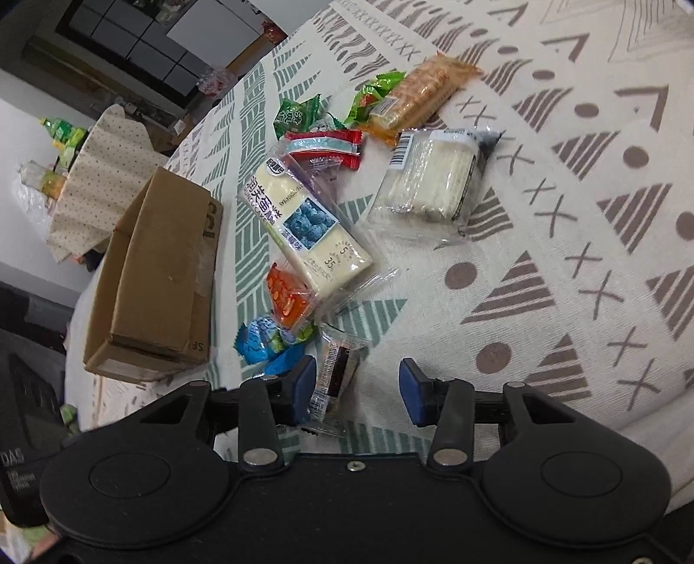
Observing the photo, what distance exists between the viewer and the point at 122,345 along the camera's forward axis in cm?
20.6

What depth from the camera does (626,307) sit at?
0.343ft

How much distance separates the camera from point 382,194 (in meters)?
0.184

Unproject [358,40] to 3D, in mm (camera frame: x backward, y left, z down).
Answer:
(-316, -3, -301)

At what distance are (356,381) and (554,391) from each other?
0.358 feet

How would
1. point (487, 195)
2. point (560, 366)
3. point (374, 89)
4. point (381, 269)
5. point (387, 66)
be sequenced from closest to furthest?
point (560, 366), point (487, 195), point (381, 269), point (374, 89), point (387, 66)

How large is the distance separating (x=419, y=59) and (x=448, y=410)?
300 mm

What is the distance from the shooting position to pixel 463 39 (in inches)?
8.53

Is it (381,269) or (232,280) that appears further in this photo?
(232,280)

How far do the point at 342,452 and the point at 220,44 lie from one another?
114.15 inches

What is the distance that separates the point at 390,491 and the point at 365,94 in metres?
0.267

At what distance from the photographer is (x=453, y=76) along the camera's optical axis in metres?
0.195

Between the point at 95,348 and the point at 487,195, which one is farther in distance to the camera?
the point at 95,348

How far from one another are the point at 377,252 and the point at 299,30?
1.792 ft

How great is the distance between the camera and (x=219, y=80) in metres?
1.999

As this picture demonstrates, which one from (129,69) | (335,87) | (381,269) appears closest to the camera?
(381,269)

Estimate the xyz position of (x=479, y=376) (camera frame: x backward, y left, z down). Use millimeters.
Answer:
(-142, -58, 43)

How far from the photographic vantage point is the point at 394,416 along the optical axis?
6.41 inches

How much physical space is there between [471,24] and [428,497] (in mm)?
344

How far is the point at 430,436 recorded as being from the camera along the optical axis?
14.8 cm

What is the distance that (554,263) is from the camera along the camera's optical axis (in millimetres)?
134

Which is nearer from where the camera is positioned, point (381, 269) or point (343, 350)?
point (343, 350)

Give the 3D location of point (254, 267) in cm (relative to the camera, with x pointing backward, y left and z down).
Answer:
(-27.5, 8.9, -1.5)
